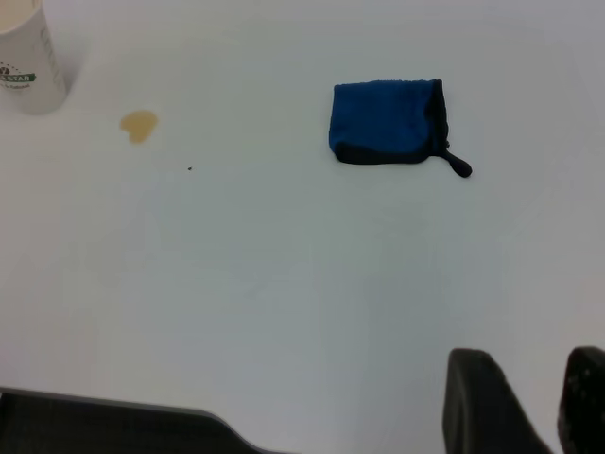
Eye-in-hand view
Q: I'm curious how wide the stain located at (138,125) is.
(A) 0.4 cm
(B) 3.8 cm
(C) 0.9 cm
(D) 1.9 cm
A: (B)
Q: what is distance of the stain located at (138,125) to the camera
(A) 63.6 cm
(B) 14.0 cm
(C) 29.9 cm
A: (A)
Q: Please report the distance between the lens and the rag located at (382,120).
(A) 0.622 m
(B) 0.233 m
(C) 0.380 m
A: (A)
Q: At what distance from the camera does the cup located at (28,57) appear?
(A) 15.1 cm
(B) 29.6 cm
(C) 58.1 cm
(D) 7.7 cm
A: (C)
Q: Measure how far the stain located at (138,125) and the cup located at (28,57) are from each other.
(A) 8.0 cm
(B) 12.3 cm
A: (B)
